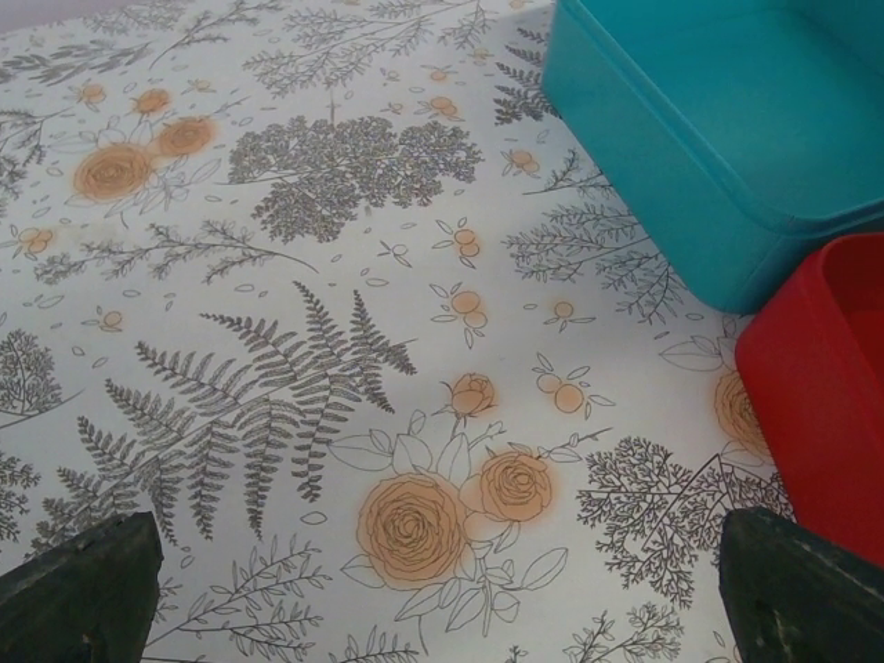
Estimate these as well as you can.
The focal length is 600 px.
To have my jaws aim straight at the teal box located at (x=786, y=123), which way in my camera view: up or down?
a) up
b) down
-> a
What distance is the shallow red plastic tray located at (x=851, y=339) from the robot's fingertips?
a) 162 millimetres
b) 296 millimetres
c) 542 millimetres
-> a
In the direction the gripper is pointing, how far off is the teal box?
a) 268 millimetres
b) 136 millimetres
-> a
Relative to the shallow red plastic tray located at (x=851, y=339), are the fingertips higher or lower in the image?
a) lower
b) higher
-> a
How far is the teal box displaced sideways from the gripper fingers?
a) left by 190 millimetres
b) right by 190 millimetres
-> b
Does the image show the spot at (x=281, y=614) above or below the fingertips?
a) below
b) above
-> a
